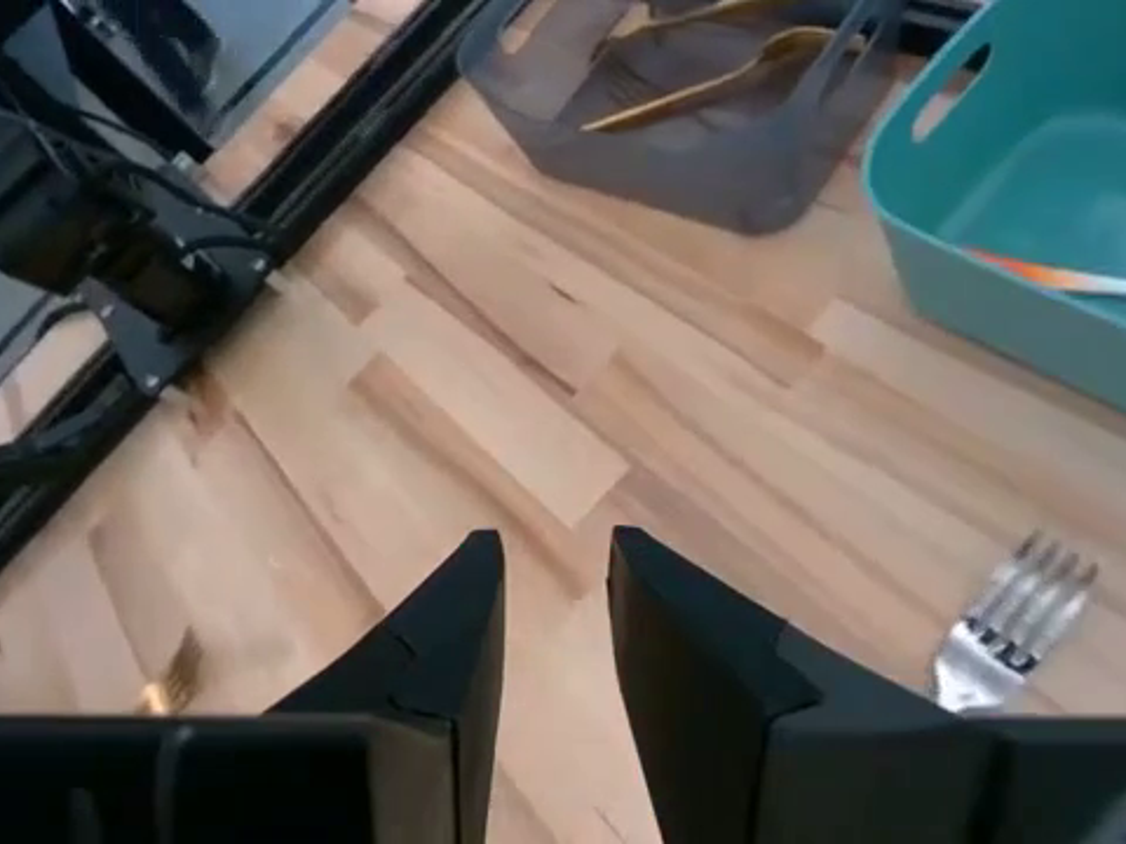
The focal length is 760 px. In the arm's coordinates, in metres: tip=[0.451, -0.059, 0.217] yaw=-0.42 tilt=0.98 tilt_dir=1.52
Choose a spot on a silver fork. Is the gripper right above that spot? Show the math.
Silver fork: at (1021, 613)
Going straight down, the gripper lands at: (799, 744)
Gap right in the image: about 0.081 m
Gap up in the image: about 0.039 m
Image right, in the arm's axes = (cos(yaw), sin(yaw)) = (cos(-0.42), sin(-0.42)) = (0.913, -0.408)
Image up, in the arm's axes = (-sin(yaw), cos(yaw)) = (0.408, 0.913)
Move = gap right * image right + gap up * image up = 0.081 * (0.913, -0.408) + 0.039 * (0.408, 0.913) = (0.090, 0.003) m
Goal = tip + move = (0.451, -0.059) + (0.090, 0.003) = (0.541, -0.056) m
Distance to move = sqrt(0.090^2 + 0.003^2) = 0.090 m
Lined up (within 0.02 m)? 0.090 >= 0.02, so no
